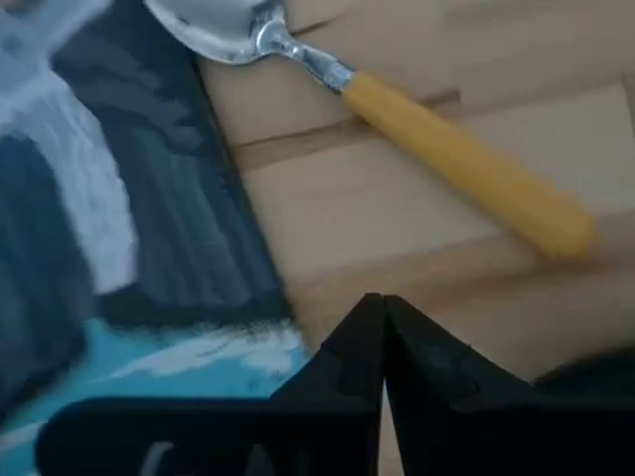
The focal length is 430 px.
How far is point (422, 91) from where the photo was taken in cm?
14.8

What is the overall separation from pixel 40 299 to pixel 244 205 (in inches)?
3.84

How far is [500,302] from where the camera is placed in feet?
0.472

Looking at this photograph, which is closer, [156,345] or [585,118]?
[585,118]

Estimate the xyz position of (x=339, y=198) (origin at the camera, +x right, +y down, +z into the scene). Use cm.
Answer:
(0.8, -1.4, 15.8)

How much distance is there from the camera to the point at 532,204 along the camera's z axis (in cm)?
13.4

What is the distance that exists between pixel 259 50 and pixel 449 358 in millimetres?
135

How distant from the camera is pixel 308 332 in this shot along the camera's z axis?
6.40 inches

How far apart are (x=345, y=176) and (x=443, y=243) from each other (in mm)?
43

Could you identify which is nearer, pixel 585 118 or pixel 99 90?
pixel 585 118

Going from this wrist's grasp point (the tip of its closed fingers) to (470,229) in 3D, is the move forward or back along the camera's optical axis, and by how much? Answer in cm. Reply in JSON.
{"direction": "forward", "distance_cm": 3.7}

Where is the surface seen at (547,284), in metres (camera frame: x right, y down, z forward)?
(0.078, 0.016, 0.139)

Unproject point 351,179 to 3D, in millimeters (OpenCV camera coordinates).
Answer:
(13, -21, 156)

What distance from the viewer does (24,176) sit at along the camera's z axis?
7.24 inches

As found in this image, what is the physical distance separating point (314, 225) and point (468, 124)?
0.065 metres

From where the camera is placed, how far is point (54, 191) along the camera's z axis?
7.10 inches

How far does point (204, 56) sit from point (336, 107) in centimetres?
5.6

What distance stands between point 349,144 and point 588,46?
84mm

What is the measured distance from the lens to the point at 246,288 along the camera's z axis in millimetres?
161

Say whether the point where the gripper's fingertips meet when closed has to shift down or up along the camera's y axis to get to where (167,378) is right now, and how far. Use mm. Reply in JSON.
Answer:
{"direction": "down", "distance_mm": 35}

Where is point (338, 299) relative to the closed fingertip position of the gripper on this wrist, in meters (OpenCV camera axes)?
(-0.010, 0.003, 0.051)

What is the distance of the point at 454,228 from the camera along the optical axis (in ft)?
0.482

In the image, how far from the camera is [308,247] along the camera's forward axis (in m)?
0.162

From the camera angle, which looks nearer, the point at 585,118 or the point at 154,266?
the point at 585,118

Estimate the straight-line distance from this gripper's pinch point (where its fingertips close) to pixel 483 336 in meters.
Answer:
0.057
